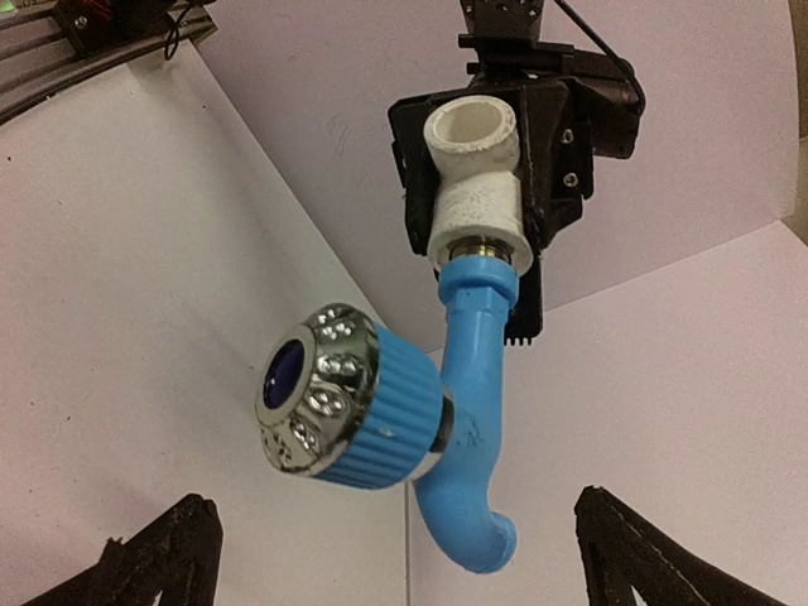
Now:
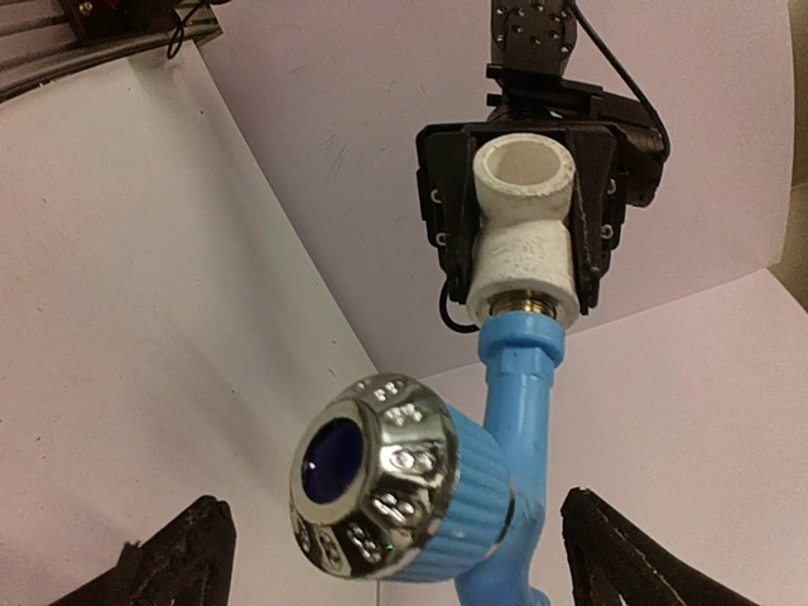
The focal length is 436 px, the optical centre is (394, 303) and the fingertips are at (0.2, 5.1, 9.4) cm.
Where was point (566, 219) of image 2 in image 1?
[516, 169]
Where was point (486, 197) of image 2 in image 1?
[438, 157]
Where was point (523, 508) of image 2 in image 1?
[469, 427]
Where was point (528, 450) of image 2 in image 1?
[480, 378]
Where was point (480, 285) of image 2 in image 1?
[434, 236]
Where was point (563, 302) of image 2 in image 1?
[513, 244]
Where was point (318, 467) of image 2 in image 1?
[277, 383]
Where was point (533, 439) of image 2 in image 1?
[485, 369]
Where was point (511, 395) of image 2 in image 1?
[465, 330]
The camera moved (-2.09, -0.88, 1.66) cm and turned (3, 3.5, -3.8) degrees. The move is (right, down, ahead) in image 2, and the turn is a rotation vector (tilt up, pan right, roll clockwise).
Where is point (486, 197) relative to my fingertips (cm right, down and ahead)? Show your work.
In image 1: (438, 157)
Lens distortion: small
Corrected for the turn = (438, 157) rotated by (-3, -3.5, 3.8) degrees = (419, 185)
Disparity in x = 419 - 486 = -67 px
Pixels from centre = 419 - 394 = 25 px
Depth = (focal length * move right - pixels from centre * move ahead) / disparity = (436 * (-2.09) - 25 * 1.66) / (-67) = (-911.24 - 41.5) / (-67) = -952.74 / (-67) = 14.2 cm
Right of the camera ≈ 3.1 cm
Down from the camera ≈ -3.6 cm
Offset = (right, down, depth) - fingertips = (3.1, -3.6, 14.2) - (0.2, 5.1, 9.4) = (2.9, -8.7, 4.8) cm
Between the fingers? no
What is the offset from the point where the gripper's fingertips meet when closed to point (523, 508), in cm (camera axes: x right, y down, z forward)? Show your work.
In image 1: (469, 427)
Lens distortion: too large to triangulate
Depth ≈ 8.7 cm
Right of the camera ≈ 2.9 cm
Down from the camera ≈ 4.6 cm
Offset = (right, down, depth) - fingertips = (2.9, 4.6, 8.7) - (0.2, 5.1, 9.4) = (2.7, -0.5, -0.7) cm
Between the fingers? maybe
